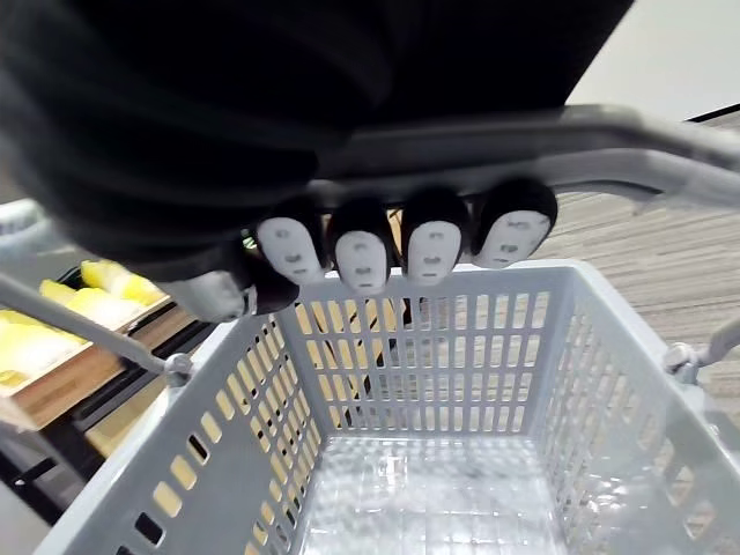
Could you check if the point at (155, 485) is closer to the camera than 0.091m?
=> no
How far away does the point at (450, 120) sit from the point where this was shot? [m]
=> approx. 0.062m
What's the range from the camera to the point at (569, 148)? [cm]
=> approx. 6.3cm
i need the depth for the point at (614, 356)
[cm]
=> approx. 17.6cm
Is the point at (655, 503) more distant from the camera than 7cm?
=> yes
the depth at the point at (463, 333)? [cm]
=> approx. 29.6cm
